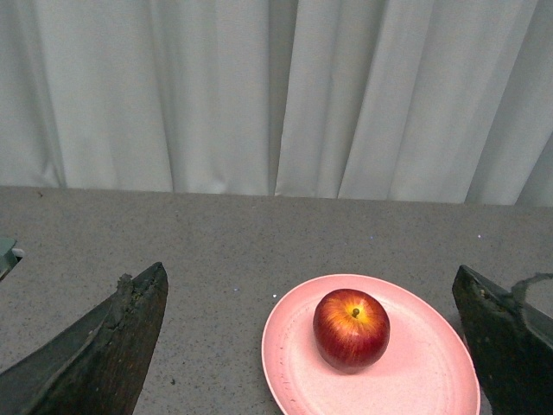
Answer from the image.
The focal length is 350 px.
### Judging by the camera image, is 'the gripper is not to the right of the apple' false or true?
True.

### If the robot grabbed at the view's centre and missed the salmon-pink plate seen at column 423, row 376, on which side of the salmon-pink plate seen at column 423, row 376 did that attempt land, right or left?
Left.

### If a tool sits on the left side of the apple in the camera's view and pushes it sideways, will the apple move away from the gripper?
Yes.

